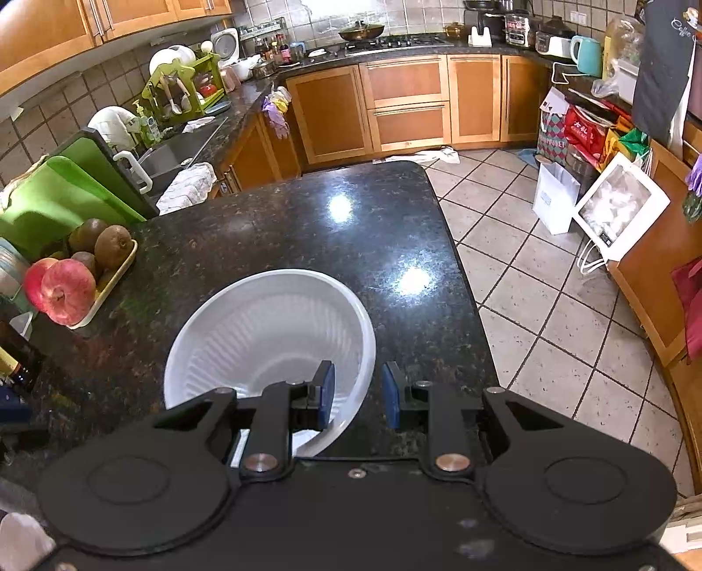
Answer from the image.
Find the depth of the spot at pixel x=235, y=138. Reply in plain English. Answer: The camera is separated from the spot at pixel x=235, y=138 by 112.9cm.
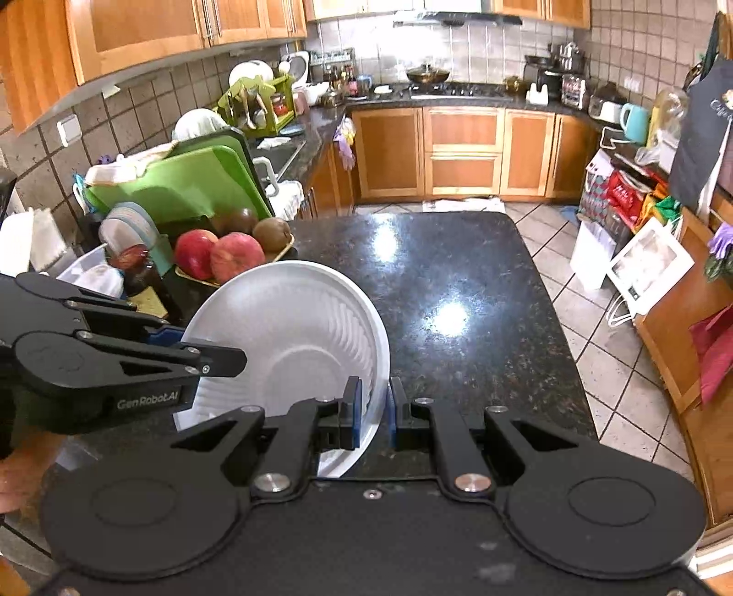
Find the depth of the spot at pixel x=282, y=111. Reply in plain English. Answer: The camera is separated from the spot at pixel x=282, y=111 by 181.0cm.
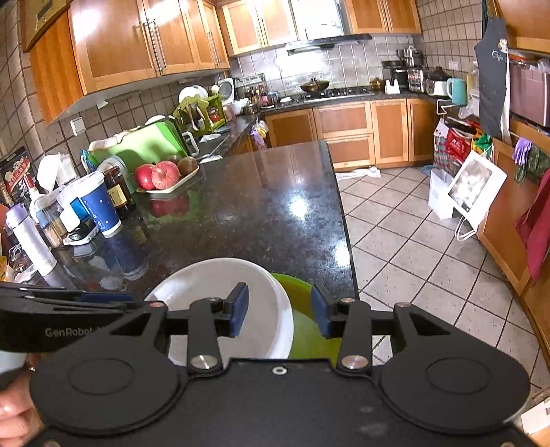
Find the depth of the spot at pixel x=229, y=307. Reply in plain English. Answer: The camera is separated from the spot at pixel x=229, y=307 by 9.9cm.
